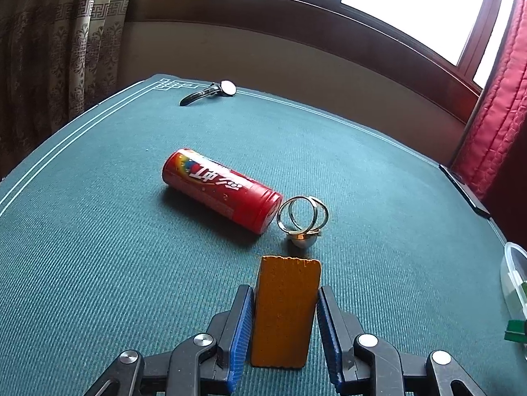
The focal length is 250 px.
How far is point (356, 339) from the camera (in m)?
0.077
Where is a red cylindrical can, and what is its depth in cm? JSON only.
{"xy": [222, 191], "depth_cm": 16.4}
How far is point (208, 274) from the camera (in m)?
0.145
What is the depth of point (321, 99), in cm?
59.2
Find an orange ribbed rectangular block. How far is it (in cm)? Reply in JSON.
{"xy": [285, 309], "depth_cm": 11.2}
